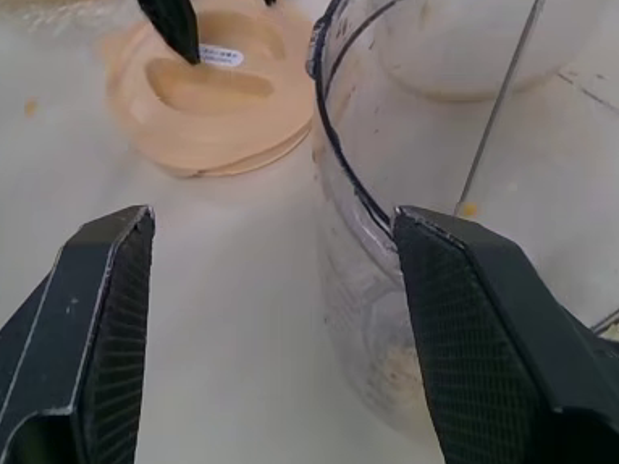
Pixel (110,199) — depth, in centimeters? 32.5 cm
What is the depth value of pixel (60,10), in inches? 15.1 in
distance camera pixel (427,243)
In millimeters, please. 91 mm
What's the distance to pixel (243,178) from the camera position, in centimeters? 33.1 cm
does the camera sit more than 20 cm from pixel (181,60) Yep
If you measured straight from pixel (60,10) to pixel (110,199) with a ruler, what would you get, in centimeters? 15.1 cm
